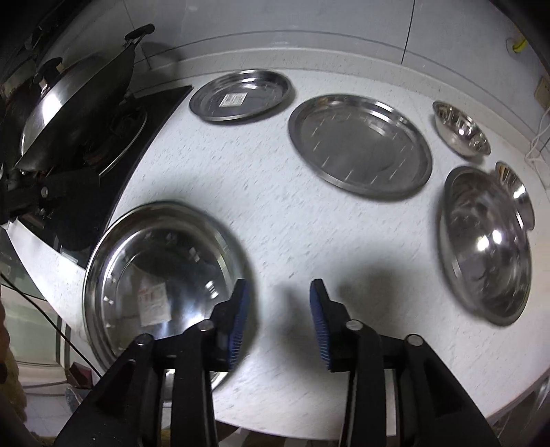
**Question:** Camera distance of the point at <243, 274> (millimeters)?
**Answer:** Roughly 179 mm.

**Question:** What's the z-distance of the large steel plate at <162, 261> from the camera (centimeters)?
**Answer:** Its depth is about 18.7 cm.

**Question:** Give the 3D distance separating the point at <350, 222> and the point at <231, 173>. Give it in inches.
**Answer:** I'd say 5.4 in.

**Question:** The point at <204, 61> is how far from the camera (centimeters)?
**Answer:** Roughly 34.0 cm.

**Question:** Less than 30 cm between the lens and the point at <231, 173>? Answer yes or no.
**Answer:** Yes

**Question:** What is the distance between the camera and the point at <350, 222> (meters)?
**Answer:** 0.192 m, roughly.

